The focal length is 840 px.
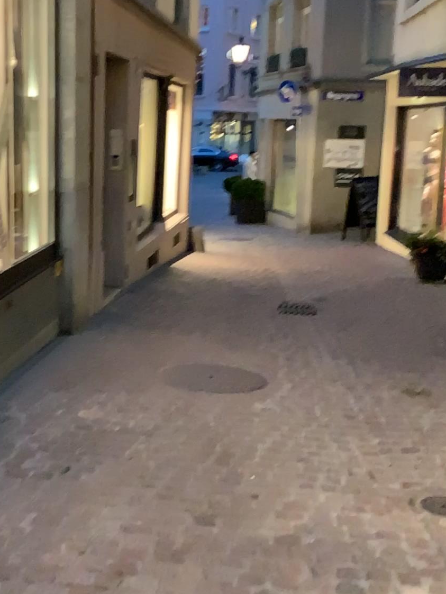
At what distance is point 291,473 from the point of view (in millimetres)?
3736

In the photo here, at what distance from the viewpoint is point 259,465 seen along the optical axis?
379 cm

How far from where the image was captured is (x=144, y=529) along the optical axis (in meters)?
3.07

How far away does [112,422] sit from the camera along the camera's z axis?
4240mm

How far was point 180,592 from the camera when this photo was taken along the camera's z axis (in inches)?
104

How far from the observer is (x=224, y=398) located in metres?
4.74

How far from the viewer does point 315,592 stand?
8.92 ft
